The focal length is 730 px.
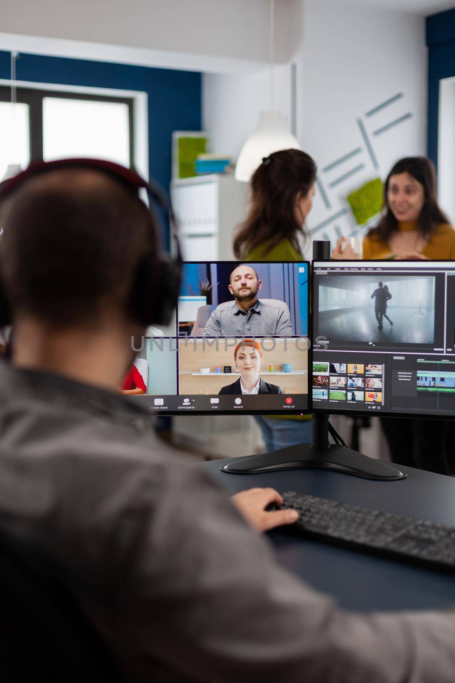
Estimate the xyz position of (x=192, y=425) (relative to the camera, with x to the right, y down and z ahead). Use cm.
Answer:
(-24, 57, 498)

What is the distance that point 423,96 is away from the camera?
4.65 metres

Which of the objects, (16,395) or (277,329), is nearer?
(16,395)

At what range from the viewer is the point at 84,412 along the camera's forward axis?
64cm

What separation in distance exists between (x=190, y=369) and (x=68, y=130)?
3992mm

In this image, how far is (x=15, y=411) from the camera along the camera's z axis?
0.62 meters

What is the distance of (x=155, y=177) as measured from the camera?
207 inches

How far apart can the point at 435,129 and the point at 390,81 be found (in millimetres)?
412

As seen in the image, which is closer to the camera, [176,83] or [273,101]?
[273,101]

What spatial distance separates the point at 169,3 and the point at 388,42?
140 centimetres

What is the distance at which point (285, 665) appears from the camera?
581 millimetres

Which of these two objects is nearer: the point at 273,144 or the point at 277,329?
the point at 277,329

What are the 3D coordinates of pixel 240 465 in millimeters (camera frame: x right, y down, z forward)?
(29, 278, 1636)

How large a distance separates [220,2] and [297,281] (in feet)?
10.2

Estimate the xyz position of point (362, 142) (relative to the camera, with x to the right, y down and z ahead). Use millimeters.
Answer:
(820, -1205, 4422)

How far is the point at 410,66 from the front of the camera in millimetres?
4602

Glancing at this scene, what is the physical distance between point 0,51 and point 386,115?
249 centimetres

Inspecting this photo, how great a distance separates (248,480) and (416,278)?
563 millimetres

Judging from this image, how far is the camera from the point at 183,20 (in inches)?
162

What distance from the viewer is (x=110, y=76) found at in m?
5.10

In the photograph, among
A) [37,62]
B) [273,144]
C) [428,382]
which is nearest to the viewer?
[428,382]

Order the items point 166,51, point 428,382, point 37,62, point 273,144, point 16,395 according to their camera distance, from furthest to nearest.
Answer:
1. point 37,62
2. point 166,51
3. point 273,144
4. point 428,382
5. point 16,395

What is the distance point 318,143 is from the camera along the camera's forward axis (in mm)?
4262
